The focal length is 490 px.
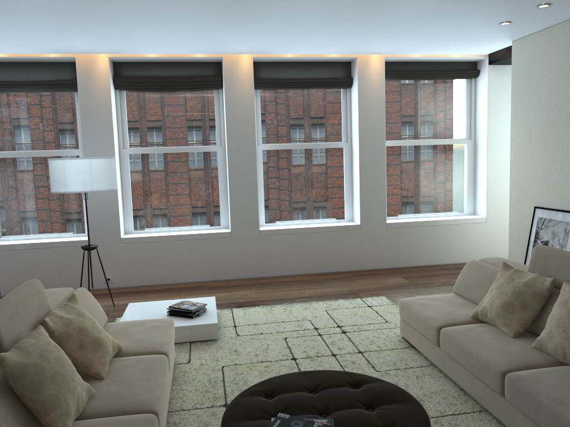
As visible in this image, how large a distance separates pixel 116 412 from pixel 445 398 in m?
2.08

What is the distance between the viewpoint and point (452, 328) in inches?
141

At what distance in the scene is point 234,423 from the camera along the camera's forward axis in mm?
2428

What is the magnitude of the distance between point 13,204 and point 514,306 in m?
6.14

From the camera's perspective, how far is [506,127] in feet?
23.9

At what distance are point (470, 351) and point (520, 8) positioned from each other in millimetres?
3386

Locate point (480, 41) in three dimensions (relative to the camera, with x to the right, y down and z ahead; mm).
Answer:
(2402, -2115, 6059)

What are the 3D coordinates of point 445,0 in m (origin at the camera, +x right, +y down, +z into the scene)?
(1.43, -1.90, 4.40)

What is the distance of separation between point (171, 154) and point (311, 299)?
2.84 metres

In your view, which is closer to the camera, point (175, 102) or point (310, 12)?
point (310, 12)

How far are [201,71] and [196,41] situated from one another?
1.17 metres

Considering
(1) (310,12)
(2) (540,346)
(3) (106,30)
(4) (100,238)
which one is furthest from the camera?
(4) (100,238)

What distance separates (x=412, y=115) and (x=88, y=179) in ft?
15.4

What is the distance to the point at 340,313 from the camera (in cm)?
513

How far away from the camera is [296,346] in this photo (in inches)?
169

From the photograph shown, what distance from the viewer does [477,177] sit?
7.54 meters

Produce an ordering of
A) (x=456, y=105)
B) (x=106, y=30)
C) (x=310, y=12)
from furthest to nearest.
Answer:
1. (x=456, y=105)
2. (x=106, y=30)
3. (x=310, y=12)

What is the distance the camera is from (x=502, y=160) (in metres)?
7.32

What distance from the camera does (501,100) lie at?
722 cm

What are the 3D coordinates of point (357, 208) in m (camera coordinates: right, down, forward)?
(1.05, -0.08, 7.13)

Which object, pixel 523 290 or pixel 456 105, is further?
pixel 456 105

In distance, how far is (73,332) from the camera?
2917 millimetres

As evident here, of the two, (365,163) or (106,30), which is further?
(365,163)
